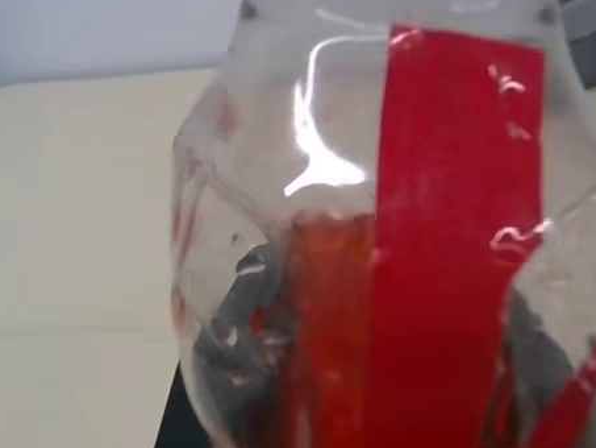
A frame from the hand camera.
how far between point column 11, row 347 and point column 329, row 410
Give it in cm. About 23.1 centimeters
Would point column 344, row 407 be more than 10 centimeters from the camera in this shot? No
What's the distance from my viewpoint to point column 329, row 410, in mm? About 63 millimeters
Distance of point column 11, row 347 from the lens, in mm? About 245 millimeters
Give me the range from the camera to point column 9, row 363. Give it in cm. About 23.6 centimeters
